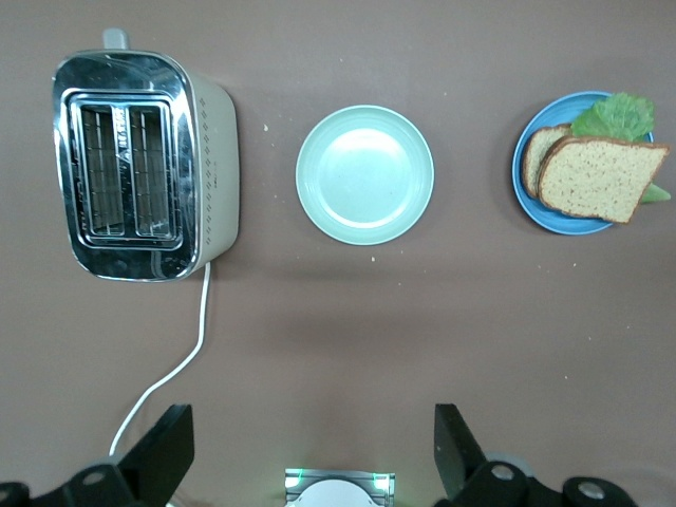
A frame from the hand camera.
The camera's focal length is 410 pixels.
Query: alignment move for the toaster at (146, 131)?
Result: Left: 21.2 centimetres, up: 17.9 centimetres.
Query: Range to the toaster at (146, 131)?
Result: 46.2 centimetres.
